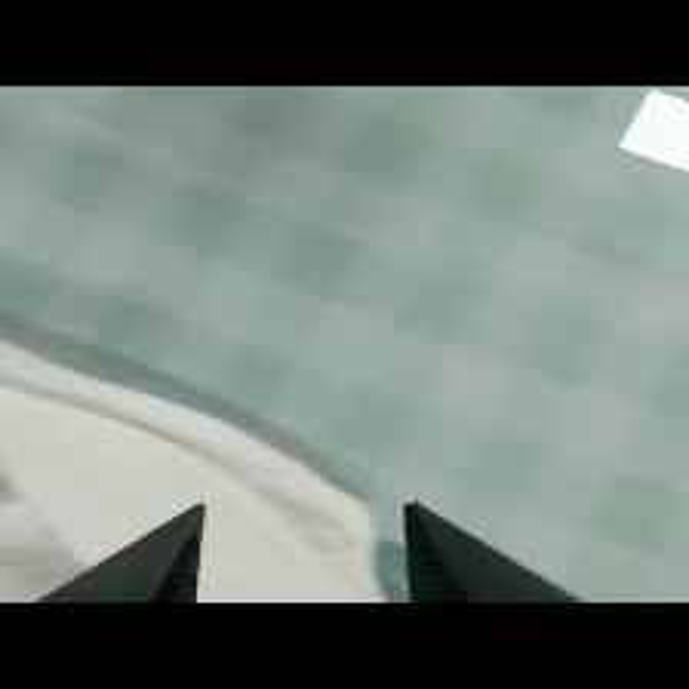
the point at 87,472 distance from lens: 39.9 centimetres.
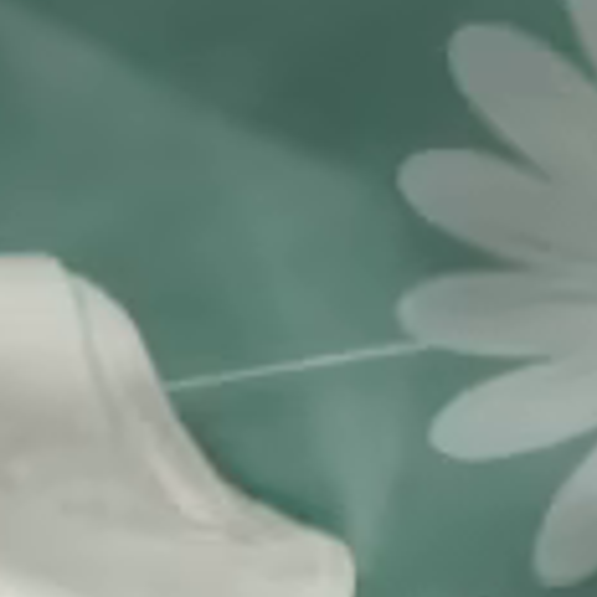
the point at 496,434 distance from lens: 21.7 centimetres.
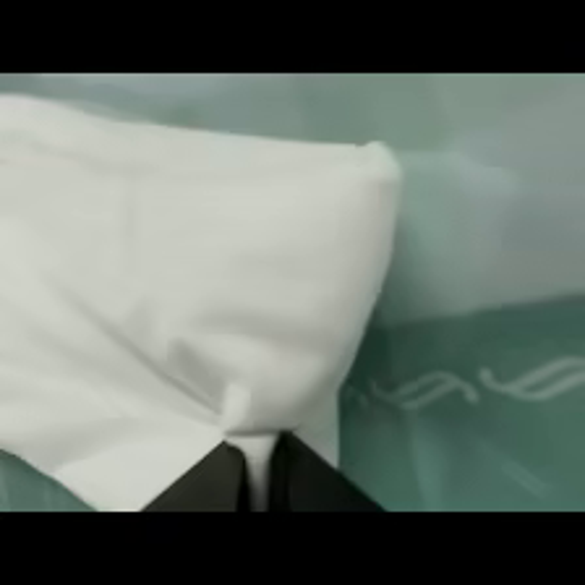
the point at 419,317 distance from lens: 17.7 centimetres.
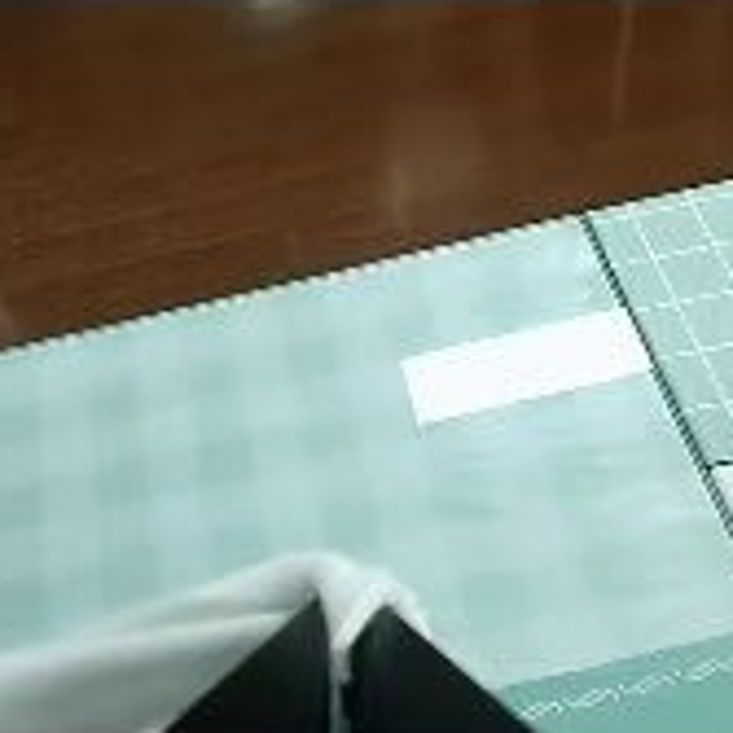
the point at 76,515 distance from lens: 71.8 centimetres.
